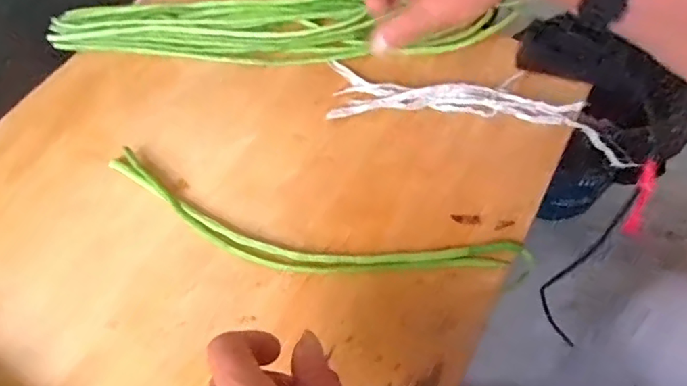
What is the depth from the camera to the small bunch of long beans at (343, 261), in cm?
45.0
